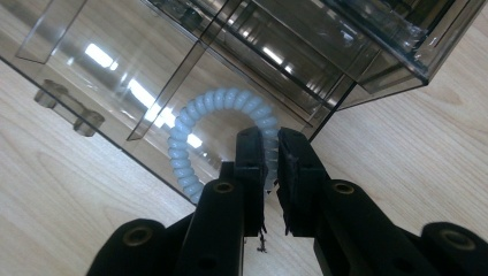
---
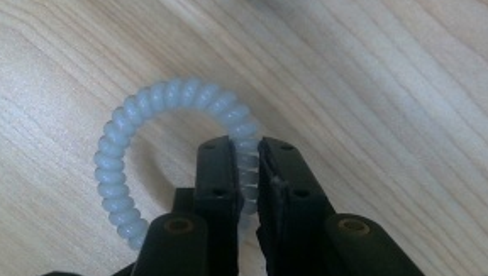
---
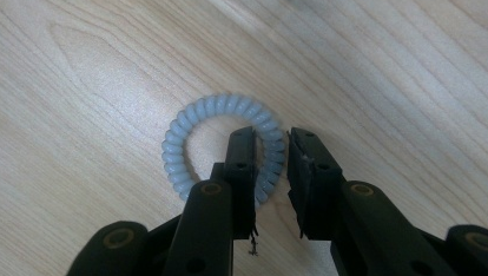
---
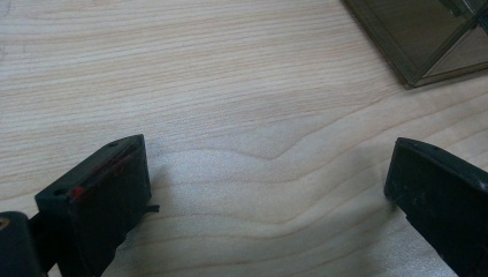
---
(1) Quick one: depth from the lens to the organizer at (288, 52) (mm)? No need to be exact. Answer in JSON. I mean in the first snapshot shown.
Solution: {"answer_mm": 179}
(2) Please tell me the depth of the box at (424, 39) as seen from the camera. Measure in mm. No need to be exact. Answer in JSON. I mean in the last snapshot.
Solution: {"answer_mm": 145}
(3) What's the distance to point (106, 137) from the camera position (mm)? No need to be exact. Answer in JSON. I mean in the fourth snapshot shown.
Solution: {"answer_mm": 136}
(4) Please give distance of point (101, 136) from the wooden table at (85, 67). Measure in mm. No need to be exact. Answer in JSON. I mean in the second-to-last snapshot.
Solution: {"answer_mm": 32}
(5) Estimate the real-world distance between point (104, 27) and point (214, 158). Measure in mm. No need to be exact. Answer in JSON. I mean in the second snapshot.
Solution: {"answer_mm": 73}
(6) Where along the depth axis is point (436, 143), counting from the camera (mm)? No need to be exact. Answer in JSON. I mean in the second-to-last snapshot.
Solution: {"answer_mm": 111}
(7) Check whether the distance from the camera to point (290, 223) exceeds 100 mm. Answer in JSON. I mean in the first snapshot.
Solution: {"answer": false}
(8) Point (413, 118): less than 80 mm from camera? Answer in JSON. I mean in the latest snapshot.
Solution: {"answer": false}
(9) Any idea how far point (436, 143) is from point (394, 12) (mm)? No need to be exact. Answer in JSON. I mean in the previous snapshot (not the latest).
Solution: {"answer_mm": 59}
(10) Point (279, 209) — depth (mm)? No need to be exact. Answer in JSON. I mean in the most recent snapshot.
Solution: {"answer_mm": 128}
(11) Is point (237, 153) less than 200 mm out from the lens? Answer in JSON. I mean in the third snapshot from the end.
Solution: {"answer": true}
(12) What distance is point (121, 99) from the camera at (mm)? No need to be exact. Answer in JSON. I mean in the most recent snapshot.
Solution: {"answer_mm": 146}
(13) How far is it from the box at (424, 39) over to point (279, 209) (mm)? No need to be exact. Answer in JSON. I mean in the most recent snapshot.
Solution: {"answer_mm": 129}
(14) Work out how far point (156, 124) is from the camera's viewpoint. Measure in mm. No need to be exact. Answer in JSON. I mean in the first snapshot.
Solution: {"answer_mm": 176}
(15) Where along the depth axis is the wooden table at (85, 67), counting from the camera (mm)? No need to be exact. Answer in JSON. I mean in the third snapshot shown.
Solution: {"answer_mm": 116}
